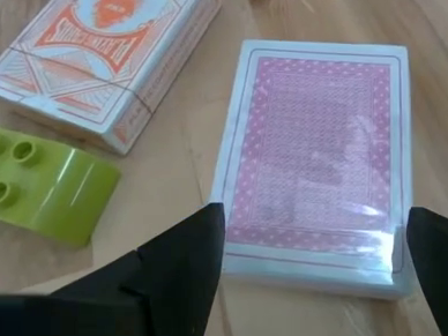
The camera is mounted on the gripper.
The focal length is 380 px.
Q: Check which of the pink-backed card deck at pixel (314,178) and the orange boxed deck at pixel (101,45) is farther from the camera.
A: orange boxed deck
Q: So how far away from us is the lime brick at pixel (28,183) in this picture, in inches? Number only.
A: 6
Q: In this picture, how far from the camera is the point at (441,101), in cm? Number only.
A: 14
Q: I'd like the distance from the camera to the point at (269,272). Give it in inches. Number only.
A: 4
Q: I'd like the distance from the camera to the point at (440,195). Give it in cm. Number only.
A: 13
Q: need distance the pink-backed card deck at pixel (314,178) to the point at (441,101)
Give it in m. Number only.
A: 0.07
